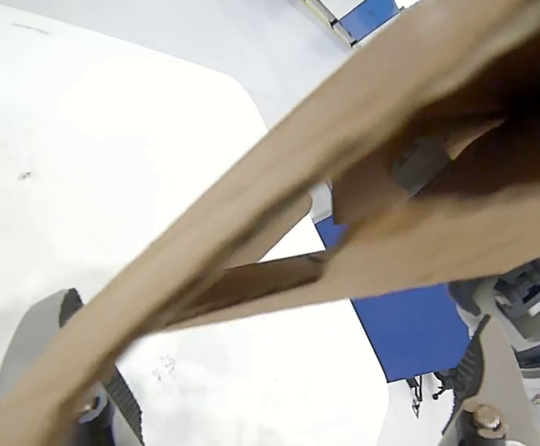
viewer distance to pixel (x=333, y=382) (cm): 46.8
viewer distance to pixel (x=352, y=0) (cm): 543.9
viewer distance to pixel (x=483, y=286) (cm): 15.8
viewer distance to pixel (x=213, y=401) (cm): 29.5
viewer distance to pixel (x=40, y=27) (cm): 34.7
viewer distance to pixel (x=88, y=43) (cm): 38.9
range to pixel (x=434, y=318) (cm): 106.8
